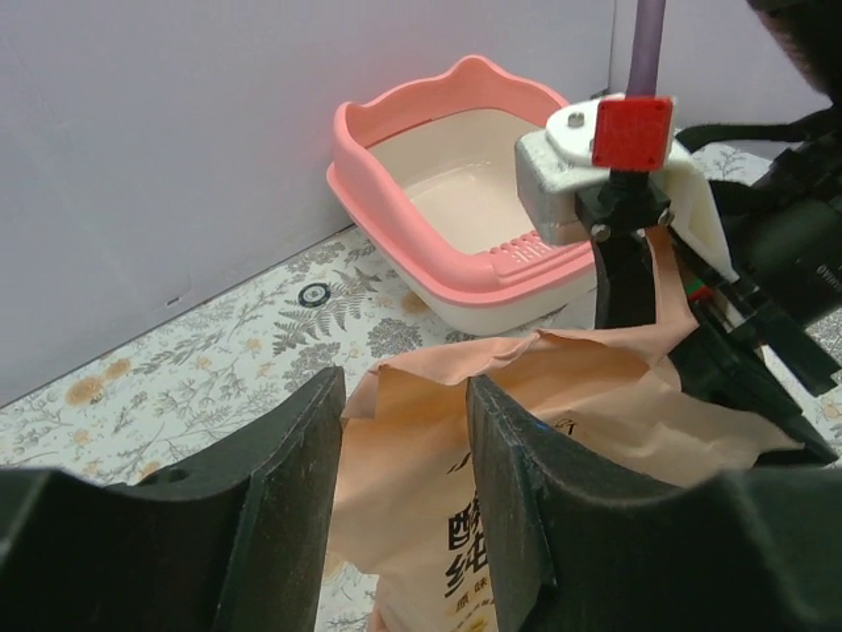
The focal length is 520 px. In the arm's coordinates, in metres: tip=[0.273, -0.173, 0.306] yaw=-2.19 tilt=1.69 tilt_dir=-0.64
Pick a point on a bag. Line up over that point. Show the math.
Bag: at (607, 387)
Going straight down, the gripper lands at: (406, 387)
Gap right in the image ≈ 0.063 m
Gap up in the image ≈ 0.010 m
Image right, in the arm's axes = (cos(yaw), sin(yaw)) = (cos(-2.19), sin(-2.19)) = (-0.580, -0.814)
Image up, in the arm's axes = (-sin(yaw), cos(yaw)) = (0.814, -0.580)
Move = gap right × image right + gap up × image up = 0.063 × (-0.580, -0.814) + 0.010 × (0.814, -0.580) = (-0.028, -0.057) m
Target = tip + move = (0.273, -0.173) + (-0.028, -0.057) = (0.245, -0.230) m
Length of the move = √((-0.028)² + (-0.057)²) = 0.064 m
Lined up before the move (within 0.02 m)? 0.064 ≥ 0.02, so no
